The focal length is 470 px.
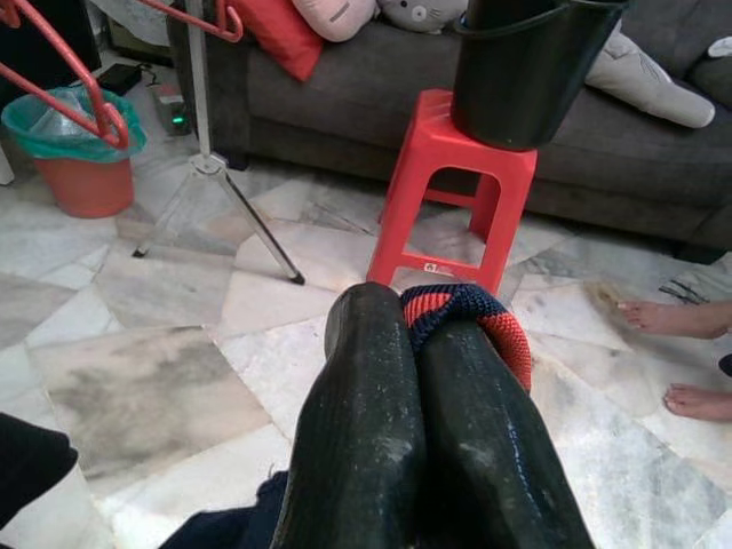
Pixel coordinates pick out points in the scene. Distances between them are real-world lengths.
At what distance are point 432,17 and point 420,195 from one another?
0.63 meters

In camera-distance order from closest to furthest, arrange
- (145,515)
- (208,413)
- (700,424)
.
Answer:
(145,515) → (208,413) → (700,424)

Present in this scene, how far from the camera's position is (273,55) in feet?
3.86

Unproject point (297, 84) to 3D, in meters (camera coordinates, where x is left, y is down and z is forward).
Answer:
(0.193, -0.502, 1.222)

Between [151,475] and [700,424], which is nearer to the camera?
[151,475]

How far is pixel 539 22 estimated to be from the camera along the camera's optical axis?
2.509ft

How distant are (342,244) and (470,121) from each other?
1.642 ft

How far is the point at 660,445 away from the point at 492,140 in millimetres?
754

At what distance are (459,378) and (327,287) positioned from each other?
1.10 meters

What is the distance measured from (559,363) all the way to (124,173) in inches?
46.31

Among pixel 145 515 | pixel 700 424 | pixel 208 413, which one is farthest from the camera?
pixel 700 424

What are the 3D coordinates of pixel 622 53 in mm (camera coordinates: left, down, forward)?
(-663, -579, 1207)

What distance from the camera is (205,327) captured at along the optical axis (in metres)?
1.00

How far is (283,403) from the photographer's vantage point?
91.2 cm

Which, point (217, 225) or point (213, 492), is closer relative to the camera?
point (213, 492)

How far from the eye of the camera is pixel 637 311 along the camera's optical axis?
3.798ft

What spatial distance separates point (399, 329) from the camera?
0.07 m

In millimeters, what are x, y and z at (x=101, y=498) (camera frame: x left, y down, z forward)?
(438, 366, 744)

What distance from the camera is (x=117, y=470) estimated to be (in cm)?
77.6

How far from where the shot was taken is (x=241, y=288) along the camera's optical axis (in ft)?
3.62

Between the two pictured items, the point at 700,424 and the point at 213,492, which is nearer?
the point at 213,492

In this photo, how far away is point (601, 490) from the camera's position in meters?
0.90

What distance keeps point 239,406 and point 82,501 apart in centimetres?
28.1
